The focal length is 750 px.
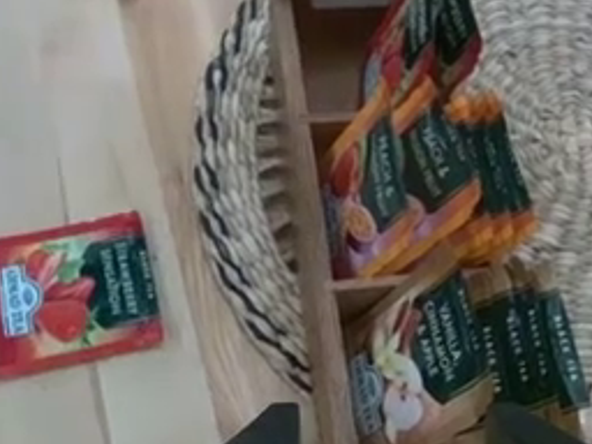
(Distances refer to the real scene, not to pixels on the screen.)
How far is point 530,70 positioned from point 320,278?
19.3 centimetres

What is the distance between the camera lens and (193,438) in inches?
12.00

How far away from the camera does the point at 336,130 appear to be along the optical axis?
321mm

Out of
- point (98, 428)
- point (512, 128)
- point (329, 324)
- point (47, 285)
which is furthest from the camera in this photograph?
point (512, 128)

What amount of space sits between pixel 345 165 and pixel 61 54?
17.8 cm

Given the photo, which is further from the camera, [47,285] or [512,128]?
[512,128]

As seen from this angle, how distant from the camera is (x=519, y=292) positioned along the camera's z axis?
262 millimetres

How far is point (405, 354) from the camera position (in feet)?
0.86

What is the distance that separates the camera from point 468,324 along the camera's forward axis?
9.87 inches

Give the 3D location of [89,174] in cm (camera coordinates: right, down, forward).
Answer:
(-9.8, -2.2, 36.3)

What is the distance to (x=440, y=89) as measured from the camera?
1.007ft

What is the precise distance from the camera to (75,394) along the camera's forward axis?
12.26 inches

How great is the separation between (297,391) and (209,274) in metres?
0.07

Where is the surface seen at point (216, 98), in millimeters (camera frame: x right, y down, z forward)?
(-39, -61, 384)

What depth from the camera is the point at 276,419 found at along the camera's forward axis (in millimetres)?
99

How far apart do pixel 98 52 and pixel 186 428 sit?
20.3cm

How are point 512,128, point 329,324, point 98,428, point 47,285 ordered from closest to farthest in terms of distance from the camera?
point 329,324 → point 98,428 → point 47,285 → point 512,128

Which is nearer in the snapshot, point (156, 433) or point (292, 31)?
point (156, 433)

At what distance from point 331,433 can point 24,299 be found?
5.81 inches

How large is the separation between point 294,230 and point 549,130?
147 mm

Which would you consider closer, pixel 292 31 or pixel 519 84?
pixel 292 31

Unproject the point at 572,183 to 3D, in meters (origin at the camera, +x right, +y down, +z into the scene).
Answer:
(0.137, -0.019, 0.369)

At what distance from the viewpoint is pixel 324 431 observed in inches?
11.19
